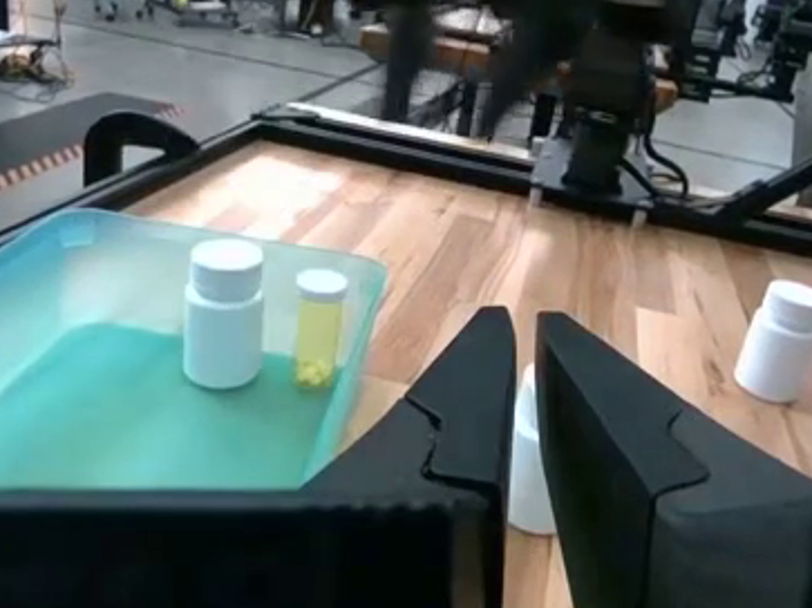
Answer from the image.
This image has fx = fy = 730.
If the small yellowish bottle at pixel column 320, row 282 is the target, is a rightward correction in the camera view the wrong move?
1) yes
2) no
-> 1) yes
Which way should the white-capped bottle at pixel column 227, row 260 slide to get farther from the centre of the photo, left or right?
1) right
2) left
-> 2) left
